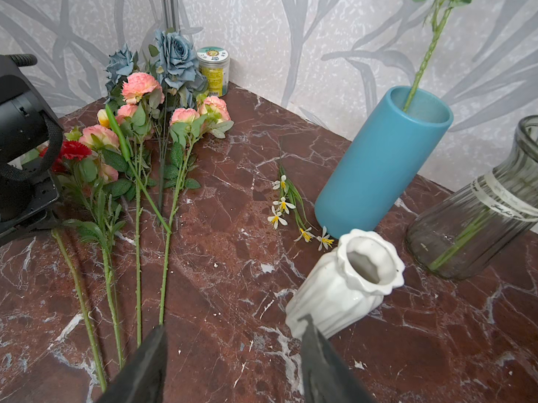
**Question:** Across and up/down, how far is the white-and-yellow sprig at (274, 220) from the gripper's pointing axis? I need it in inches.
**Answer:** Move the gripper 2.6 inches right and 5.4 inches down.

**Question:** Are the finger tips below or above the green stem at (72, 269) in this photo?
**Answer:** The finger tips appear below the green stem at (72, 269) in the photo.

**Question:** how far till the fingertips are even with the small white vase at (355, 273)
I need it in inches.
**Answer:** About 3.3 inches, forward only.

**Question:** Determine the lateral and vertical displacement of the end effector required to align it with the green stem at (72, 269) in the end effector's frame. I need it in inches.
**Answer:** To center the green stem at (72, 269) on the tool axis, the gripper moves 9.2 inches left and 6.4 inches down.

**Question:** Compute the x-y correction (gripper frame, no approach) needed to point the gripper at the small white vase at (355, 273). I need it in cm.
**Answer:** To line the gripper up with the small white vase at (355, 273) in its own frame, it should move 9.3 centimeters right and 4.9 centimeters down.

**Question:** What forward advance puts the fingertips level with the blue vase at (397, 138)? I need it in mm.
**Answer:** Approximately 210 millimeters.

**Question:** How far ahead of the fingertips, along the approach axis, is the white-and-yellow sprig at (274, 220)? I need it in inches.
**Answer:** About 11.7 inches, forward only.

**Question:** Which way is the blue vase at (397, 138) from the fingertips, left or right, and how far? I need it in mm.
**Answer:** Best guess: 179 millimeters right.

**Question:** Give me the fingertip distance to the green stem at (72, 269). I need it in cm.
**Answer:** 35.3 centimeters in a straight line.

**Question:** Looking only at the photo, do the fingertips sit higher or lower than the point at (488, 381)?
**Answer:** In the photo, the fingertips appear higher than the point at (488, 381).

